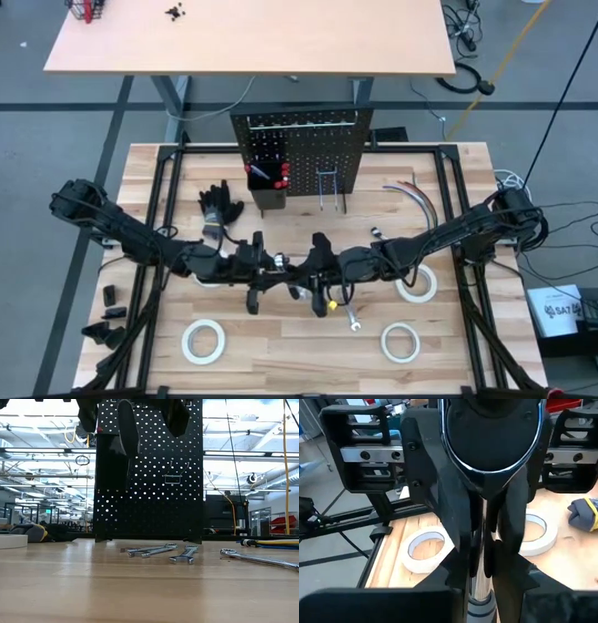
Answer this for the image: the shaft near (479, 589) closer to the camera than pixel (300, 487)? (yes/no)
yes

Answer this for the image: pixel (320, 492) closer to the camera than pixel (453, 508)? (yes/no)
no

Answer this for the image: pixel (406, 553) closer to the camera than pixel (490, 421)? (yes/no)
no

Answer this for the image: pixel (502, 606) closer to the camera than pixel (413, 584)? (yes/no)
yes

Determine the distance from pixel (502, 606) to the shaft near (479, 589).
Close to 2.2 cm.

